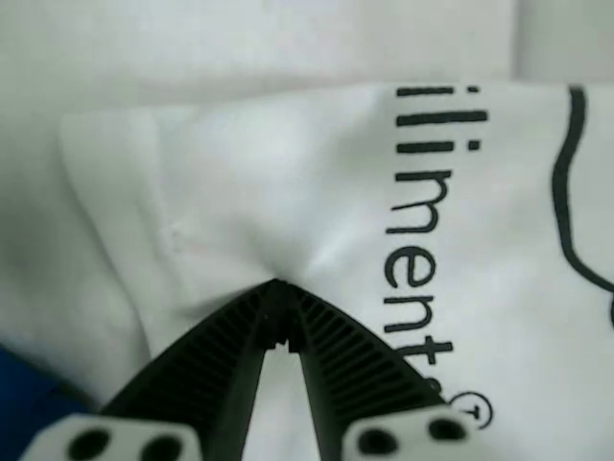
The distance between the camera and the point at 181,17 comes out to 12.2 centimetres.
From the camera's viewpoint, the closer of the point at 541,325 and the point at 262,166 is the point at 262,166.
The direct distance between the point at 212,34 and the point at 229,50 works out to 0.6 centimetres.
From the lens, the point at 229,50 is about 12.7 centimetres away.
